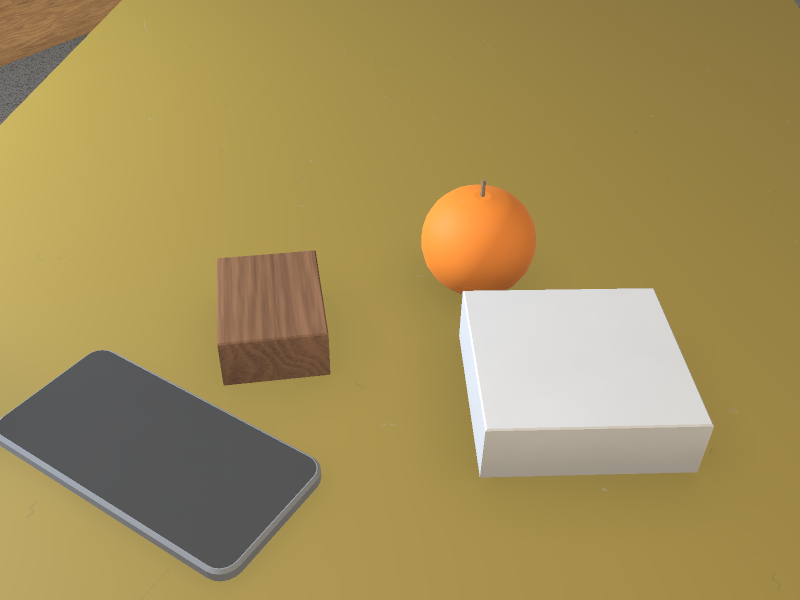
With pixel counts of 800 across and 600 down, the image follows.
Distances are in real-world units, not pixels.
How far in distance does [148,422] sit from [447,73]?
1.498 ft

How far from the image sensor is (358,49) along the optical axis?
31.35 inches

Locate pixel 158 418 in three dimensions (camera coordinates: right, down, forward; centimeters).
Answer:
(-12.0, 5.9, 42.5)

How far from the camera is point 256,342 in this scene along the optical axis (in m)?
0.44

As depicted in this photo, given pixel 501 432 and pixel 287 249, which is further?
pixel 287 249

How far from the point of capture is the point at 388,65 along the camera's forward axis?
770 mm

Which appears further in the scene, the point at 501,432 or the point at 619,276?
the point at 619,276

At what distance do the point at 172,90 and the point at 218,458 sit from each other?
41.9 centimetres

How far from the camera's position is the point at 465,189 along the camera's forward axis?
49.7 centimetres

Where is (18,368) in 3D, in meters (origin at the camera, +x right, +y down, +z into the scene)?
(-0.205, 0.037, 0.462)

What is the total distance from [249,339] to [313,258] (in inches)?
2.96

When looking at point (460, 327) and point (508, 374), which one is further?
point (460, 327)

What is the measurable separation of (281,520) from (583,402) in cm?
14.9

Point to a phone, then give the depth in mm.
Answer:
[162, 461], 404 mm

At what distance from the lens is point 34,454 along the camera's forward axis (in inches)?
15.99

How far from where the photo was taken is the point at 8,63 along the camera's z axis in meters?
2.90

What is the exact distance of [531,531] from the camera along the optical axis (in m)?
0.39

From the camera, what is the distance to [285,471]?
1.315ft
